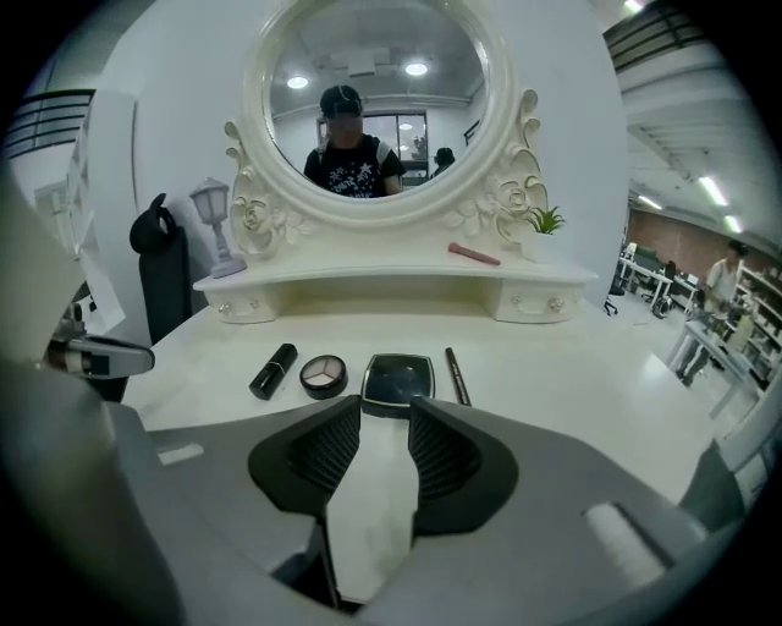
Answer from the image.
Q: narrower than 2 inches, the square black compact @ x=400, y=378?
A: no
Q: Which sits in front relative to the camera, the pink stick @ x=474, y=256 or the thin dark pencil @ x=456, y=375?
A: the thin dark pencil
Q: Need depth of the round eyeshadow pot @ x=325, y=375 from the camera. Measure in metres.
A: 0.173 metres
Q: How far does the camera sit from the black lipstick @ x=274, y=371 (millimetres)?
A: 178 millimetres
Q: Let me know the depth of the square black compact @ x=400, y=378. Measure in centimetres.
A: 16.6 centimetres
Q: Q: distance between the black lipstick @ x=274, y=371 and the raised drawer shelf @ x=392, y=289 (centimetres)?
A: 25.4 centimetres
